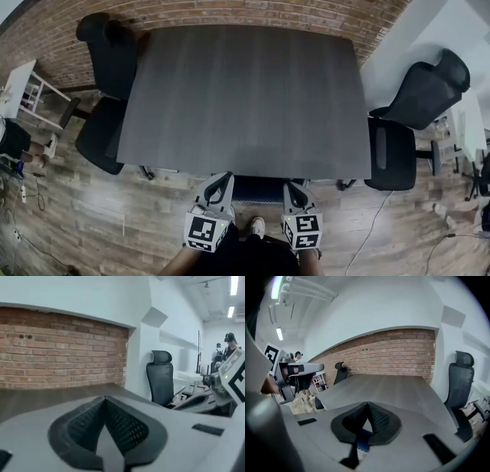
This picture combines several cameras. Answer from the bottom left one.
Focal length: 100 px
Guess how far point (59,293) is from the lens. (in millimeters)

476

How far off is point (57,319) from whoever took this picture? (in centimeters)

62.7

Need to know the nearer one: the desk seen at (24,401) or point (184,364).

desk seen at (24,401)

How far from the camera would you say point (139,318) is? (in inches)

39.4

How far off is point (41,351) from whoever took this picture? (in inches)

24.5

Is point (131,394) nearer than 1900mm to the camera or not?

yes

